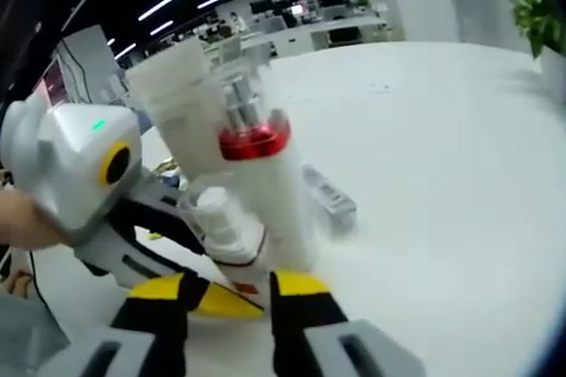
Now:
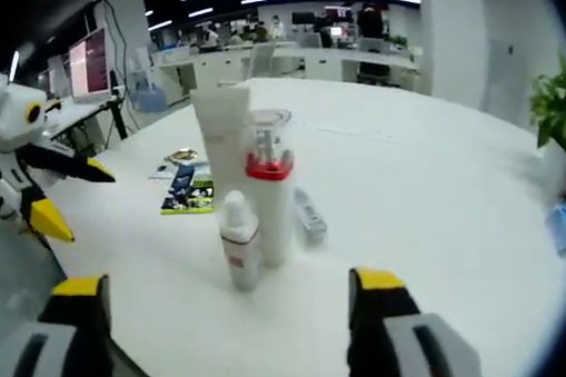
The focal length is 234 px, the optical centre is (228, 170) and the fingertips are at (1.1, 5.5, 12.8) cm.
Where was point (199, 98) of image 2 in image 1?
[144, 75]
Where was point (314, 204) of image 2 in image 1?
[331, 182]
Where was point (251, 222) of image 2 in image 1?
[251, 228]
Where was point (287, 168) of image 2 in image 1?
[282, 132]
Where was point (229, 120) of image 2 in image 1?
[185, 87]
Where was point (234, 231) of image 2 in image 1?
[228, 250]
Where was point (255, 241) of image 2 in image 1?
[264, 255]
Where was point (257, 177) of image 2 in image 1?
[241, 158]
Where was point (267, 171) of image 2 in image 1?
[252, 144]
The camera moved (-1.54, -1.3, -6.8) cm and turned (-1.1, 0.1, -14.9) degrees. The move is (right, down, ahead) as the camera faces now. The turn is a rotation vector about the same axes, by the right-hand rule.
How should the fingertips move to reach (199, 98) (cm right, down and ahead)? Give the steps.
Same point in image 1: (144, 75)
Lens distortion: too large to triangulate
Depth ≈ 20.7 cm
Right of the camera ≈ -2.7 cm
Down from the camera ≈ -6.6 cm
From the fingertips = (right, down, depth) - fingertips = (-2.7, -6.6, 20.7) - (1.1, 5.5, 12.8) = (-3.8, -12.1, 7.9) cm
Would closing now pinch that exact spot? no
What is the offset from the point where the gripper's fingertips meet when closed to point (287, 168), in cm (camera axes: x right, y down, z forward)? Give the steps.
Same point in image 1: (282, 132)
Lens distortion: small
With the camera's turn undone = (282, 132) rotated by (1.1, -0.1, 14.9) degrees = (290, 143)
Disparity in y = 143 - 168 = -25 px
Pixels from centre = 143 - 170 = -27 px
Depth = (focal length × move down - pixels from centre × move ahead) / disparity = (234 × (-1.3) - (-27) × (-6.8)) / (-25) = (-304.2 - 183.6) / (-25) = -487.8 / (-25) = 19.5 cm
Right of the camera = (x - centre x) × depth / focal length = (287 - 228) × 19.5 / 234 = 4.9 cm
Down from the camera = (y - centre y) × depth / focal length = (168 - 170) × 19.5 / 234 = -0.2 cm
From the fingertips = (right, down, depth) - fingertips = (4.9, -0.2, 19.5) - (1.1, 5.5, 12.8) = (3.8, -5.7, 6.7) cm
Would closing now pinch that exact spot? no
